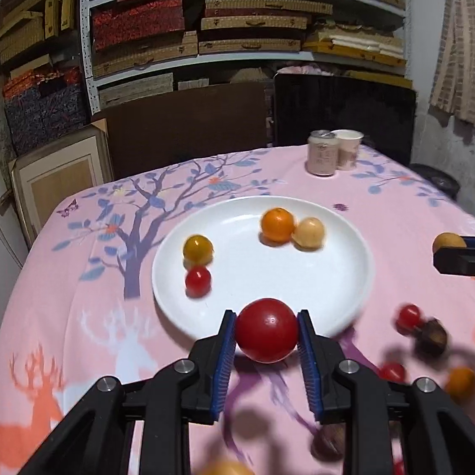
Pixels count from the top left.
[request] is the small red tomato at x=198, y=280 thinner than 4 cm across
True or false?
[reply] True.
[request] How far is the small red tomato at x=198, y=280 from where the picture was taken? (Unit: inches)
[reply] 10.7 in.
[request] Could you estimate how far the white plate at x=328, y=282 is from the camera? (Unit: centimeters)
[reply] 29.7 cm.
